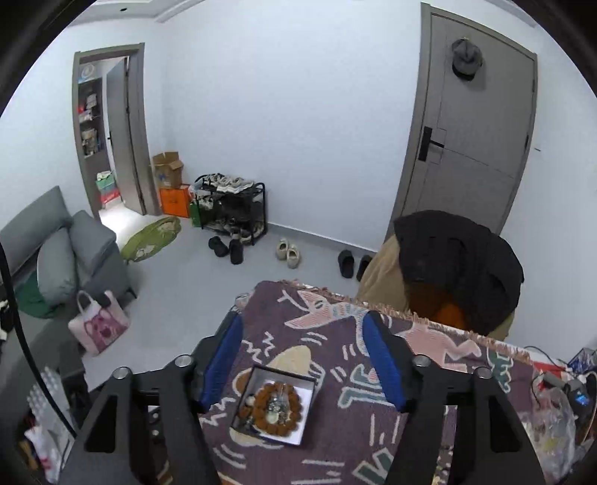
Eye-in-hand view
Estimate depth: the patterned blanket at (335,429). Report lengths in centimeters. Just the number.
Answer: 29.9
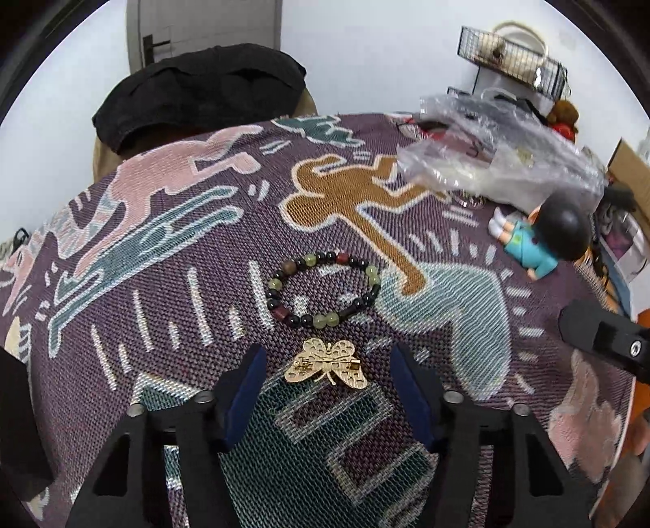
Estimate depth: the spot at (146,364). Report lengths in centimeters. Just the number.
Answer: 11.8
